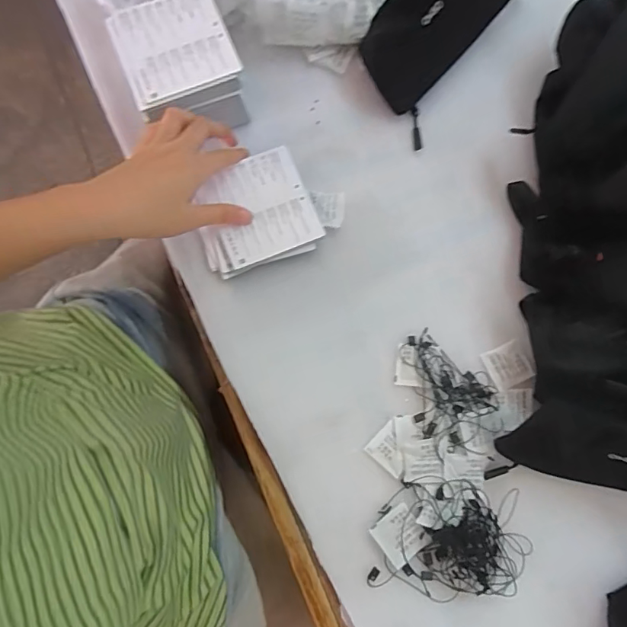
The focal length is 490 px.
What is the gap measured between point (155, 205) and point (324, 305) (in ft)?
0.55

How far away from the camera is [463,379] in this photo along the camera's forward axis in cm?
44.1

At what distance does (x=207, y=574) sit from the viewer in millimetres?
443

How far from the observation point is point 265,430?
0.45 meters

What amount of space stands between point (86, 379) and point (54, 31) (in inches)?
59.03

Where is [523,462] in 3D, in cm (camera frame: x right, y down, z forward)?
(18.9, 13.4, 41.0)

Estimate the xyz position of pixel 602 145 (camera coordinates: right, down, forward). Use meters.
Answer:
(0.263, -0.153, 0.422)

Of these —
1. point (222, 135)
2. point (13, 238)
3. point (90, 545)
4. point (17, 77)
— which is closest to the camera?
point (90, 545)

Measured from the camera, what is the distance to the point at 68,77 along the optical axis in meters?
1.54

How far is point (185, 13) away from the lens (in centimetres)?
48.7

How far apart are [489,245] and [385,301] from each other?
4.80 inches

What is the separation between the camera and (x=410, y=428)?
1.415 feet

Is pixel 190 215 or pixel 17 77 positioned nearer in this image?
pixel 190 215

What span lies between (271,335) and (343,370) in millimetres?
77

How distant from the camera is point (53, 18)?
1540 mm

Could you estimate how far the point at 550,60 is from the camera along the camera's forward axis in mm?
512

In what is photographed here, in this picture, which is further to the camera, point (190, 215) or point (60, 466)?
point (190, 215)

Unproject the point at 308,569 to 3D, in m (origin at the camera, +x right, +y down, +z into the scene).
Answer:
(-0.002, 0.224, 0.418)

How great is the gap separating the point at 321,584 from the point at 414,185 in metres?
0.39

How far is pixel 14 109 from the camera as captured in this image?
1.53 m

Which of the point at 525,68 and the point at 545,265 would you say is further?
the point at 525,68

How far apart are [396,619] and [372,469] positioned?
12.6cm

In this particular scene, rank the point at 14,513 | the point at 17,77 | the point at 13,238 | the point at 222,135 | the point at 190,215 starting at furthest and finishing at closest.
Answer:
the point at 17,77 → the point at 222,135 → the point at 190,215 → the point at 13,238 → the point at 14,513
